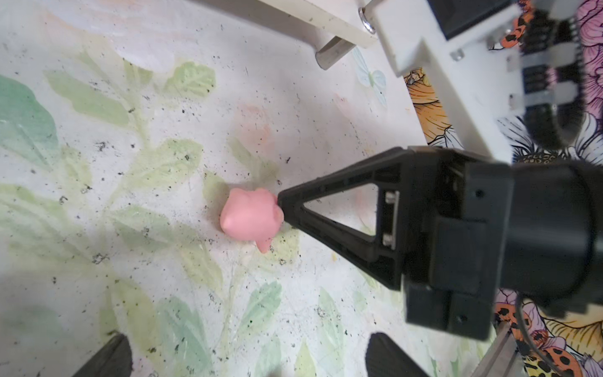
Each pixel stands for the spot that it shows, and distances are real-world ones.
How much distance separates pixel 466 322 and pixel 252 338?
117 millimetres

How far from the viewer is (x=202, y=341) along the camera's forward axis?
0.152 metres

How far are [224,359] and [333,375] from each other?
101 mm

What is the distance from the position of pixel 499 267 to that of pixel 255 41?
262 mm

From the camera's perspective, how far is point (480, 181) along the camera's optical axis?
4.58 inches

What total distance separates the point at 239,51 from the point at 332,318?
9.29 inches

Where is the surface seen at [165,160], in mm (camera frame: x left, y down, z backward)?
(88, -17, -168)

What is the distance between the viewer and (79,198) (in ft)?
0.411

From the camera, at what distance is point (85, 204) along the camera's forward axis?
127mm

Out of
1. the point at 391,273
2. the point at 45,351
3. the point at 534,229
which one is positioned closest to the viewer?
the point at 45,351

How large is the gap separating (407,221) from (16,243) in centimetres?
17.9

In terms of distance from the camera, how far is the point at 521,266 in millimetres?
138

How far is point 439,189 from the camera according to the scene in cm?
14.8

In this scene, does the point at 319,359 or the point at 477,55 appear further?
the point at 319,359

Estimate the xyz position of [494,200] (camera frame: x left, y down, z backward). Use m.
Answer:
(-0.067, 0.004, -0.116)

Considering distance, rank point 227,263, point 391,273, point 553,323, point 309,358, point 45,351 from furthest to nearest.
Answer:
point 553,323, point 309,358, point 227,263, point 391,273, point 45,351

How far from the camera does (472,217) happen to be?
0.119m

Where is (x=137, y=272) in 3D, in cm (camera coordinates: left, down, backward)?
(8.7, 4.2, -13.6)

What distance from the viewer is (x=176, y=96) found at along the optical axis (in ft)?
0.621

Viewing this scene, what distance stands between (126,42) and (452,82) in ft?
0.626

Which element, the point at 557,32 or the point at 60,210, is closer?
the point at 60,210

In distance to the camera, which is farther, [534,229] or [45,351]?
[534,229]

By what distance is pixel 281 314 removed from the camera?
201mm
